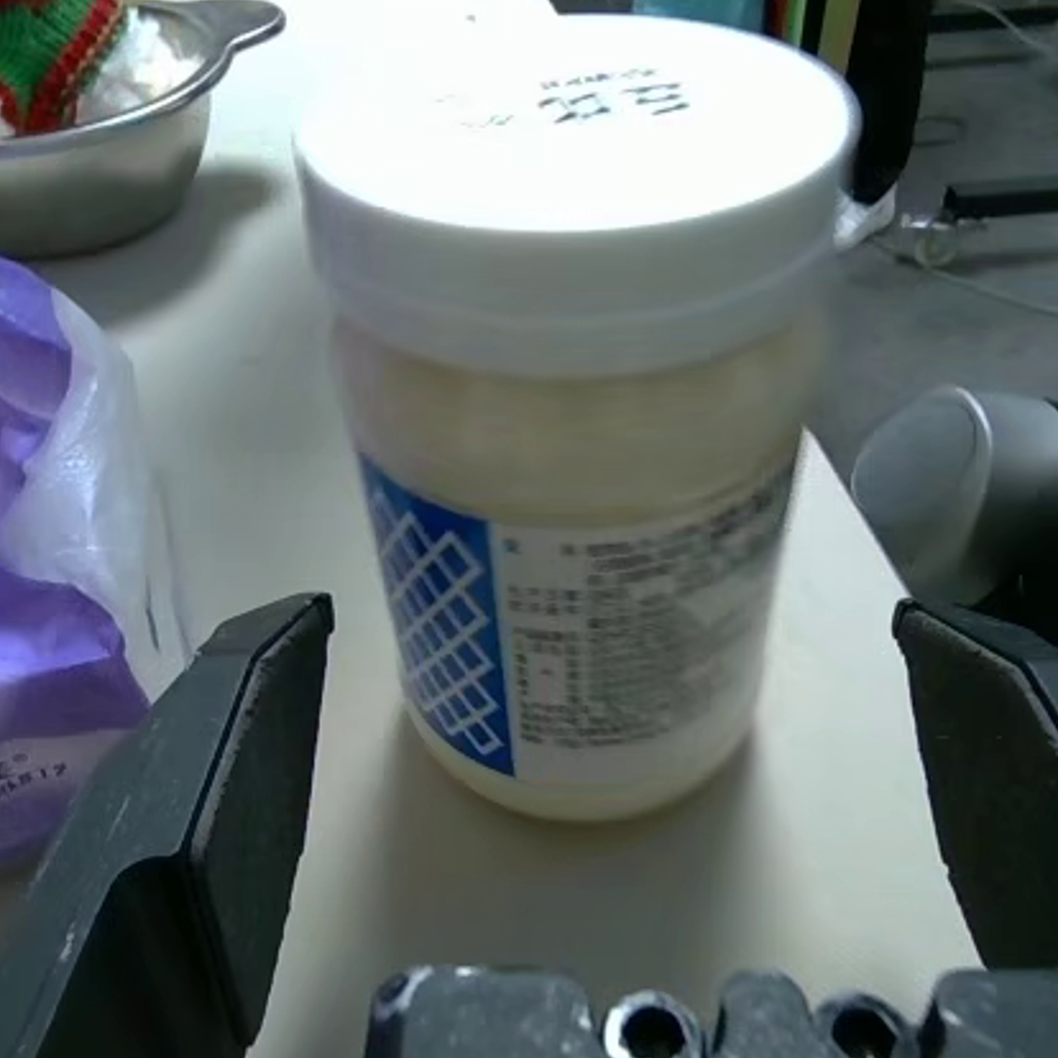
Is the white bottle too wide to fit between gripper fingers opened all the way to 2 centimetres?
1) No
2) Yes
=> 2
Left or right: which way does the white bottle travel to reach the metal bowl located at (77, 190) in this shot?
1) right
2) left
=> 2
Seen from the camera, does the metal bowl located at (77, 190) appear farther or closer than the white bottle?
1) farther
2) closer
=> 1
